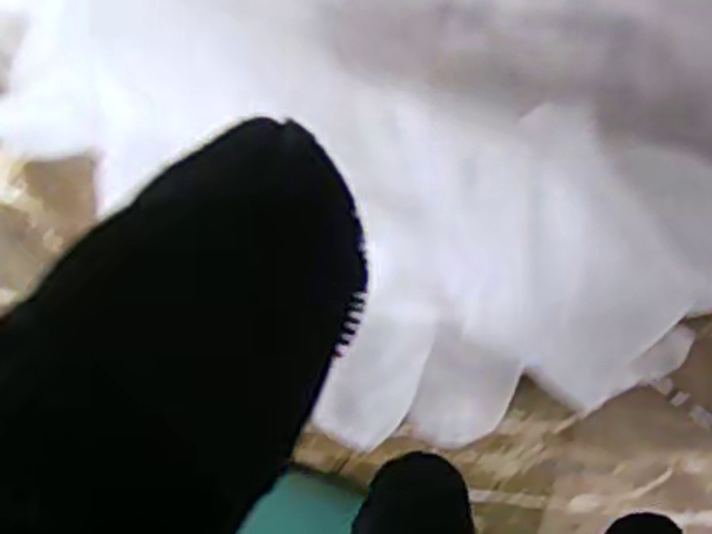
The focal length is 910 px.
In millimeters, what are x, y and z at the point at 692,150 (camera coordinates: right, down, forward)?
(56, -20, 145)

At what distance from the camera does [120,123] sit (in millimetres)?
187

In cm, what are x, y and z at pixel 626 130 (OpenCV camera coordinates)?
(4.5, -2.3, 14.7)

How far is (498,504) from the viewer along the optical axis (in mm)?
311

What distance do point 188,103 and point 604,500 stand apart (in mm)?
181

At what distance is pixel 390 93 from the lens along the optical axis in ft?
0.515

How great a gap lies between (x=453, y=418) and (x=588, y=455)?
0.043 metres

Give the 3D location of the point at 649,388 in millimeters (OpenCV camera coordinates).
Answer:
(73, 30, 215)

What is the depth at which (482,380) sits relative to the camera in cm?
23.6

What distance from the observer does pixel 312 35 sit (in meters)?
0.156

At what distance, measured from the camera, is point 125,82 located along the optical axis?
0.178 meters

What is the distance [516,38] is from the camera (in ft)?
0.471

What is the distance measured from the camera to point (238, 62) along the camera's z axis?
0.165 m

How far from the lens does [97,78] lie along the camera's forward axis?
0.181 m
